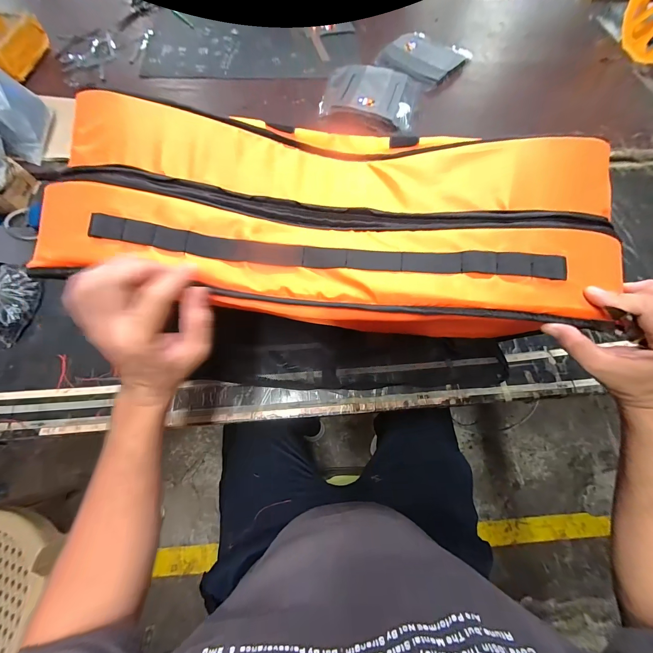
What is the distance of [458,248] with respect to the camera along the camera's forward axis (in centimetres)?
31.8

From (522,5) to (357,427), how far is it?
6.051 ft

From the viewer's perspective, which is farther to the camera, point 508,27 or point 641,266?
point 508,27

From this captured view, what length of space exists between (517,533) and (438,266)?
1281 millimetres

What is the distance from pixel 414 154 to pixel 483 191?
0.104 m

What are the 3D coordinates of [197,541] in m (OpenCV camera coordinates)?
(-0.474, 0.787, 1.055)

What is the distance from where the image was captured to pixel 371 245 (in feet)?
1.094

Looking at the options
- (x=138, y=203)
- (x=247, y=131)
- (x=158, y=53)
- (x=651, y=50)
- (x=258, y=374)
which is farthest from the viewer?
(x=651, y=50)

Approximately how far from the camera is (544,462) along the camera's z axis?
118.6 cm

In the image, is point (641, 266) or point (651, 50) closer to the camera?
point (641, 266)

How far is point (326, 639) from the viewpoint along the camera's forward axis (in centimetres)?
22.4

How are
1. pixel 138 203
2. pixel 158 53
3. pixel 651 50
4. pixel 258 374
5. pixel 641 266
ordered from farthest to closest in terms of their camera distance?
pixel 651 50
pixel 158 53
pixel 641 266
pixel 258 374
pixel 138 203

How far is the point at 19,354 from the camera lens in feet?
1.745

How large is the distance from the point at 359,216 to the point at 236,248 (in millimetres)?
154

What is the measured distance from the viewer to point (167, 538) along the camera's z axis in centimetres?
105.6

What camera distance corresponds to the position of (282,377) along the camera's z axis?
533mm

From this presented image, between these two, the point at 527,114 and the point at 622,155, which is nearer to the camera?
the point at 622,155

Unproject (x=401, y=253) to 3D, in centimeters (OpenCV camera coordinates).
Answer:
(8.5, -8.3, 32.7)

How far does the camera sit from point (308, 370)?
1.782ft

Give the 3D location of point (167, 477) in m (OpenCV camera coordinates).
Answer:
(-0.614, 0.582, 1.114)

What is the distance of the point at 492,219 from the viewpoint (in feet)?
1.072

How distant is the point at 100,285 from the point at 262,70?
1.009m

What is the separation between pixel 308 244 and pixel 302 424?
3.022 feet
